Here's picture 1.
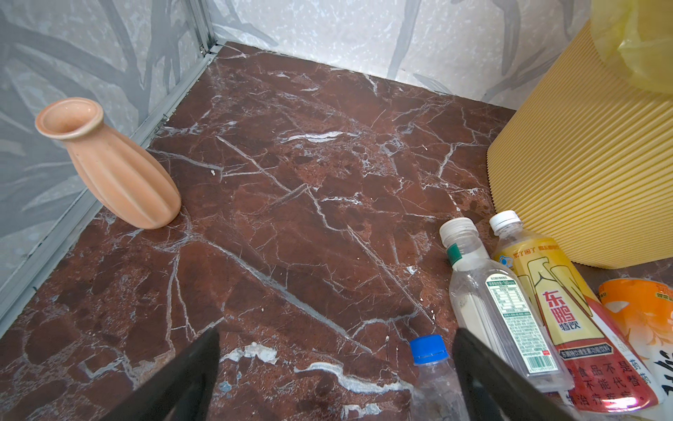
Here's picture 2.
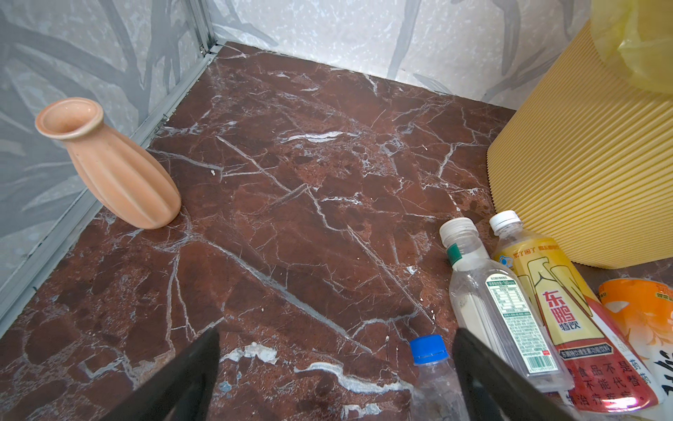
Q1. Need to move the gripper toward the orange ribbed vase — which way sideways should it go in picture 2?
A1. left

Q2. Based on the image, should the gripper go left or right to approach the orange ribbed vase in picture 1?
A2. left

